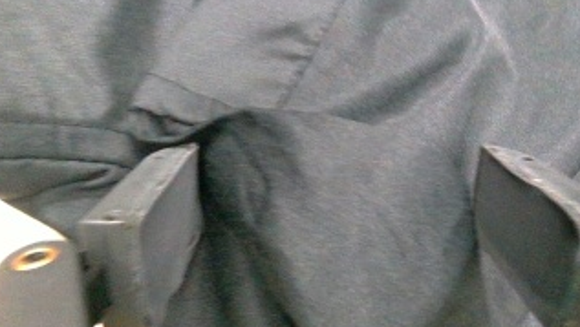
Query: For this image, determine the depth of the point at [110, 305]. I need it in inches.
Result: About 3 inches
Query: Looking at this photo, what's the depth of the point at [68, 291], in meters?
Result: About 0.06 meters
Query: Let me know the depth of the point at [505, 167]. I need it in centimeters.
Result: About 8 centimeters
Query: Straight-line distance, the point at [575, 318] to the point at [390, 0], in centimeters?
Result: About 11 centimeters
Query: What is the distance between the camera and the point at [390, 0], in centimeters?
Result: About 14 centimeters
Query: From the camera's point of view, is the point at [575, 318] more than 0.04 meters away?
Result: Yes
